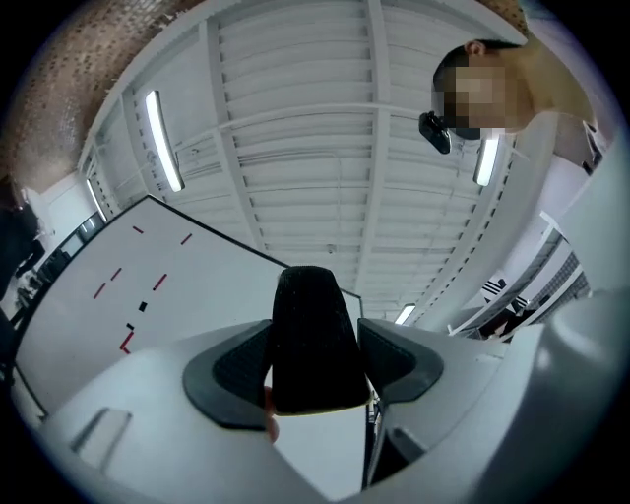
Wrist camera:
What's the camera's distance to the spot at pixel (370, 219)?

1.56m

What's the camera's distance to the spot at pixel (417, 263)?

2.15m

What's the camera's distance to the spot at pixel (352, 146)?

1.26m

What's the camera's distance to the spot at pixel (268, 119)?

1.15m

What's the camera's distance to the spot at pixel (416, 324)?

3.57m

